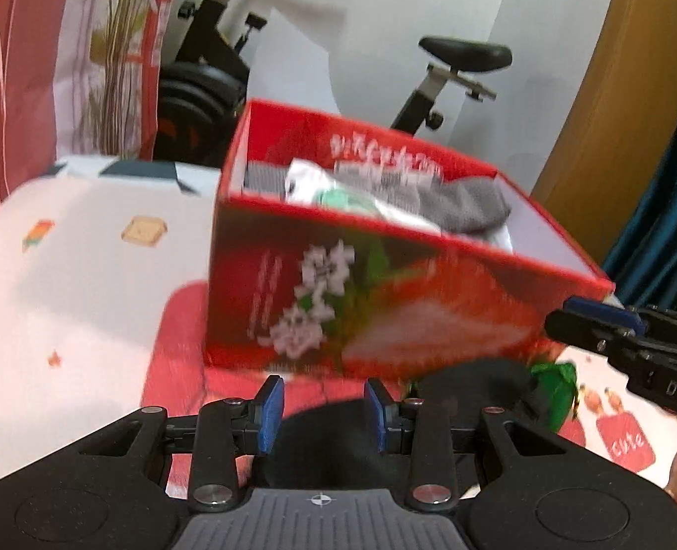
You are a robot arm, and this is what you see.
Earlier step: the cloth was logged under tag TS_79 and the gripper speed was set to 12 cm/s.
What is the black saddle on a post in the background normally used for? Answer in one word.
Sitting

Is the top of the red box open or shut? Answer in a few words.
It is open

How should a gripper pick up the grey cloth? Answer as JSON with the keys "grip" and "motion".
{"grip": "pinch a loose fold gently", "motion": "lift slowly straight up"}

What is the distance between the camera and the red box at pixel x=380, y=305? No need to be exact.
The depth of the red box at pixel x=380, y=305 is 0.22 m.

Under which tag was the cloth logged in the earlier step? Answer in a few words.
Tag TS_79

